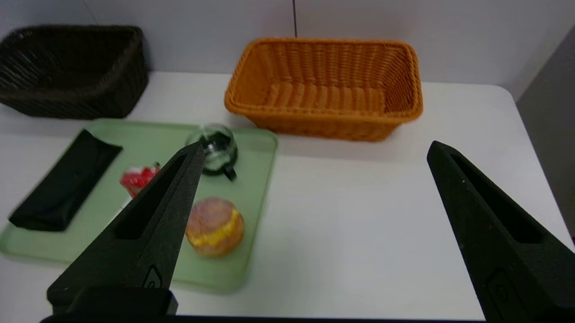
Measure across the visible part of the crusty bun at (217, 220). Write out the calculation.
Real size ≈ 7.4 cm
Endpoints: (207, 257), (223, 199)
Apparent size = √((223 − 207)² + (257 − 199)²) = 60 px
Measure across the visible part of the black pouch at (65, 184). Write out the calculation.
Real size ≈ 6.9 cm
Endpoints: (49, 171), (84, 200)
Apparent size = √((84 − 49)² + (200 − 171)²) = 45 px
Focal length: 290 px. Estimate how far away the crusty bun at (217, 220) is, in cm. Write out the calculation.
Depth = focal length × real size ÷ apparent size = 290 × 7.4 ÷ 60 = 35.8 cm
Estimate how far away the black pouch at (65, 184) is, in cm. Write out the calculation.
Depth = focal length × real size ÷ apparent size = 290 × 6.9 ÷ 45 = 44.5 cm
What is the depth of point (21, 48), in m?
0.59
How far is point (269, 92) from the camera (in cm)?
57.1
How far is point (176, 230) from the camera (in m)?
0.09
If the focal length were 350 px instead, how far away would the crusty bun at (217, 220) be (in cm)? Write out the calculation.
Depth = focal length × real size ÷ apparent size = 350 × 7.4 ÷ 60 = 43.2 cm
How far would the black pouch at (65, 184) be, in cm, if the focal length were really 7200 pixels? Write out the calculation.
Depth = focal length × real size ÷ apparent size = 7200 × 6.9 ÷ 45 = 1104.0 cm
